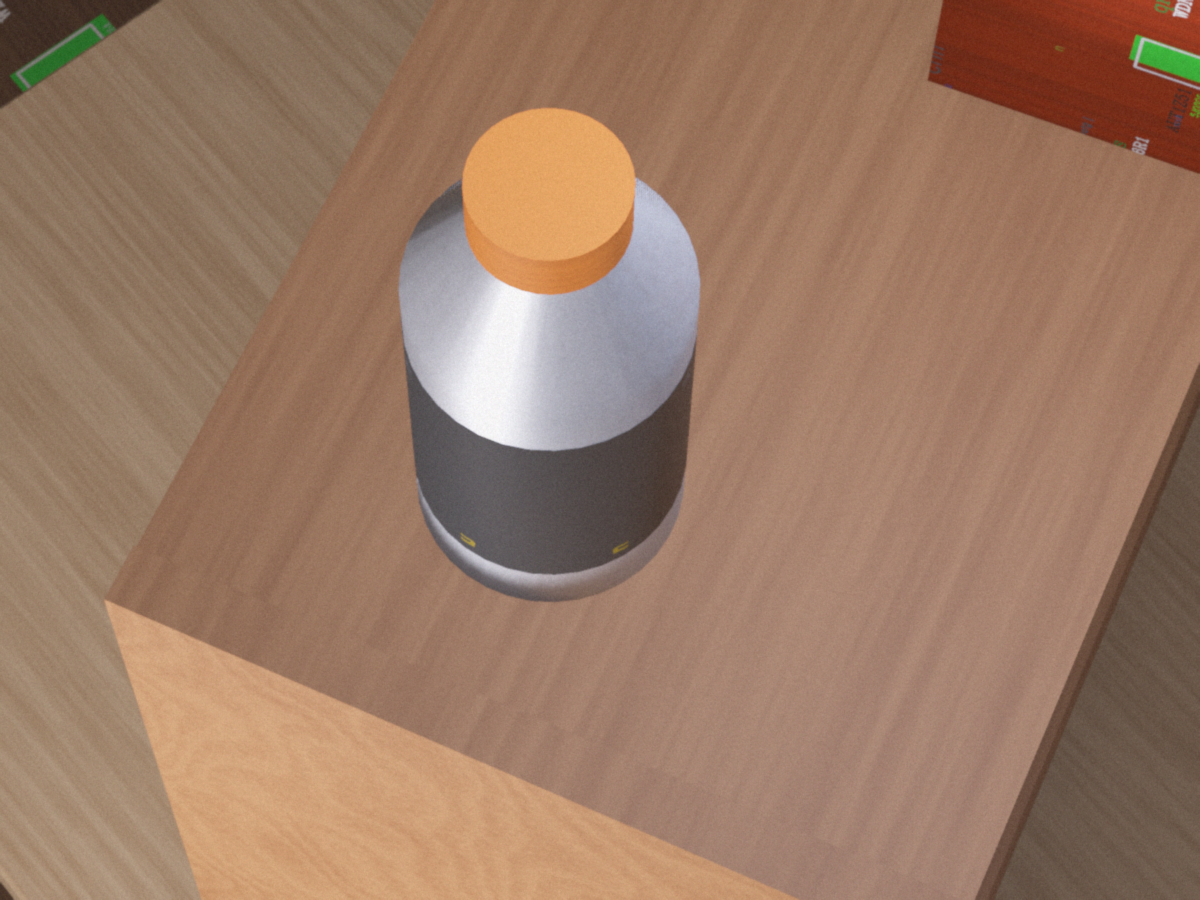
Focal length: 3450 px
Kindly provide the distance between the bottle @ [549, 360] and the spot at [939, 546]. (in cm) Use a full sentence.
Answer:
The spot at [939, 546] lies at a distance from the bottle @ [549, 360] of about 12.7cm.
Kindly provide the distance between the spot at [722, 734] and the spot at [887, 327]. (in cm) Use a full sentence.
Answer:
The spot at [887, 327] lies at a distance from the spot at [722, 734] of about 9.8cm.
Kindly provide the distance between the spot at [991, 898] and the spot at [1043, 770]. (in cm) Use a full sentence.
Answer:
The spot at [1043, 770] lies at a distance from the spot at [991, 898] of about 5.4cm.
